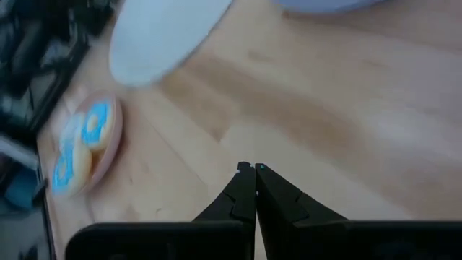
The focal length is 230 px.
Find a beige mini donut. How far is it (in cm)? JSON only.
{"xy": [73, 168], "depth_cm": 34.0}
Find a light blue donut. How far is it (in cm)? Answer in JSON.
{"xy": [99, 108], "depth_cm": 37.8}
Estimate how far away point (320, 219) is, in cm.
5.8
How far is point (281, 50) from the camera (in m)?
0.24
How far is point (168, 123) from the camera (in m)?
0.32
